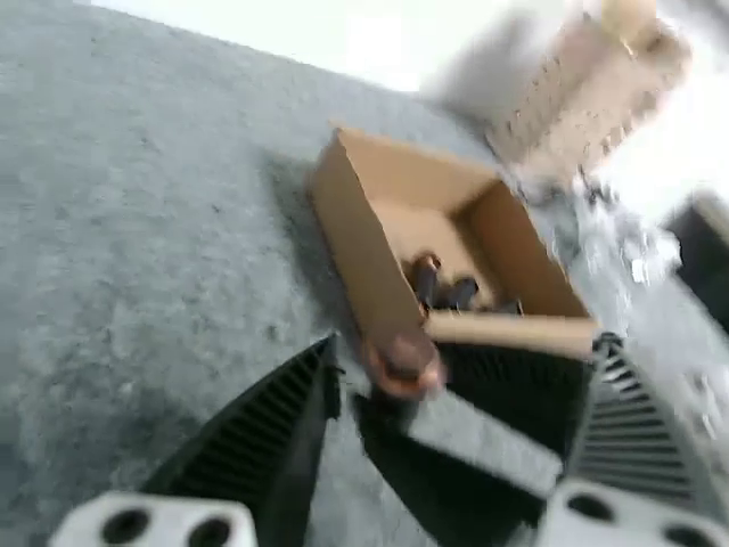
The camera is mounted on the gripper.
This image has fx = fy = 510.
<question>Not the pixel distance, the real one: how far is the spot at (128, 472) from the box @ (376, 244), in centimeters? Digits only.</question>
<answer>16.4</answer>
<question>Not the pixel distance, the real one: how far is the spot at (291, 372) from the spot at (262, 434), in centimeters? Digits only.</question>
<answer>2.4</answer>
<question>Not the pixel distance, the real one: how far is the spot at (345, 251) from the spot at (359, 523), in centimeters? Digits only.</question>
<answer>15.0</answer>
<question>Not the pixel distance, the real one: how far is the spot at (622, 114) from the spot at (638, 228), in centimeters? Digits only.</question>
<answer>12.4</answer>
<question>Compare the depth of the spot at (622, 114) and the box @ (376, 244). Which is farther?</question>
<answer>spot at (622, 114)</answer>
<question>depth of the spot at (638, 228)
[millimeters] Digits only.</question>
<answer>558</answer>
